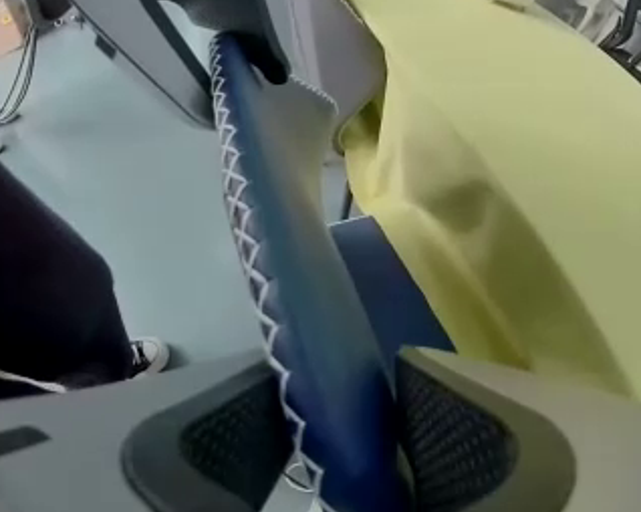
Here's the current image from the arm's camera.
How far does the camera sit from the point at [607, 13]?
Looks like 1.665 metres.

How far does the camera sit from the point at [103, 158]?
Looks like 1.237 metres.

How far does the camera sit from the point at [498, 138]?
Looks like 0.258 metres.

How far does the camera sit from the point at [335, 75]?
Looks like 0.462 metres.

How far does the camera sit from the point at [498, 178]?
Looks like 0.235 metres.

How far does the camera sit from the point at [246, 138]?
Looks like 0.122 metres.

